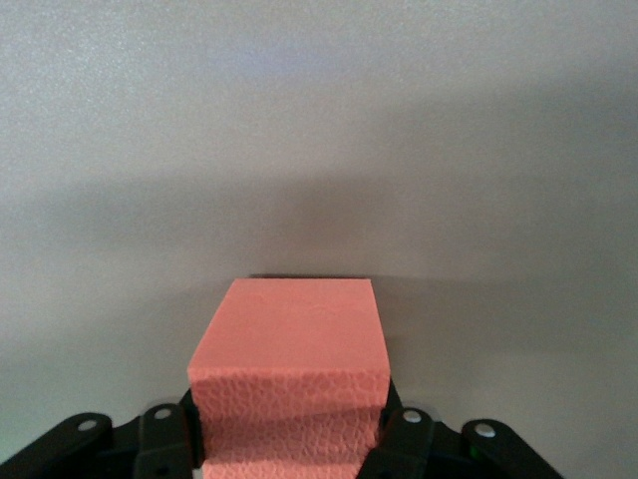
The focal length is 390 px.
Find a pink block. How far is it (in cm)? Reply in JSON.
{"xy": [289, 368], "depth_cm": 10.9}
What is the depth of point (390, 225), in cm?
15.9
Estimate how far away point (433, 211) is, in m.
0.157
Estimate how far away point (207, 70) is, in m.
0.140
